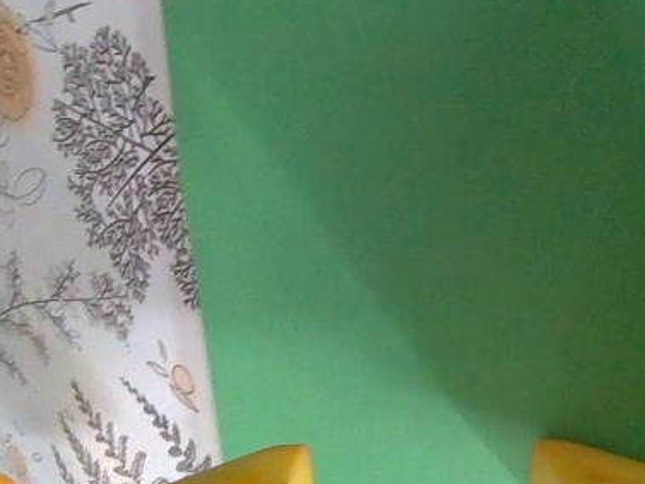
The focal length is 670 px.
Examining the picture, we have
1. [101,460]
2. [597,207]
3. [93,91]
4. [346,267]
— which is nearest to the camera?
[597,207]

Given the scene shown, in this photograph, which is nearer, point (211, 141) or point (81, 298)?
point (211, 141)

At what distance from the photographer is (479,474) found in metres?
0.107

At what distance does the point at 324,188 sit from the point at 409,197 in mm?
17

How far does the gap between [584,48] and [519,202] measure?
0.022 m

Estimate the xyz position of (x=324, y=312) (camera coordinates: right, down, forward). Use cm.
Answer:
(0.1, 1.3, 12.1)

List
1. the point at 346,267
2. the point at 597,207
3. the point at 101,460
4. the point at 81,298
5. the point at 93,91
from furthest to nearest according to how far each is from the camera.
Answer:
1. the point at 101,460
2. the point at 81,298
3. the point at 93,91
4. the point at 346,267
5. the point at 597,207

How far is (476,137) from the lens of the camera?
0.090 m

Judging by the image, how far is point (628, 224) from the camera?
7.9 centimetres

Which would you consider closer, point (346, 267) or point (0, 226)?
point (346, 267)

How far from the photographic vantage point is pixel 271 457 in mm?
87

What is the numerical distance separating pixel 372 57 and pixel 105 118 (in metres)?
0.076

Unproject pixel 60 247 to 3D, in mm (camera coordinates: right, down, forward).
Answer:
(-67, 1, 183)

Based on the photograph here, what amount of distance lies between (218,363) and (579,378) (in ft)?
0.270

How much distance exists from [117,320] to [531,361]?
0.370ft

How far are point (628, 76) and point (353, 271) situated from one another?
56mm

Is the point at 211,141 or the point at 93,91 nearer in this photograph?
the point at 211,141

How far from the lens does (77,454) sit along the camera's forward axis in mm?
214

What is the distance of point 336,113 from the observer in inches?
4.19

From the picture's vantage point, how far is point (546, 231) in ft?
0.285

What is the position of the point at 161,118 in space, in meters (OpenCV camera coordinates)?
(-0.032, -0.025, 0.138)

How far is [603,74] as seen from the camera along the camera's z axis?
76 mm

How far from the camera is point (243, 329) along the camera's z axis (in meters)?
0.139
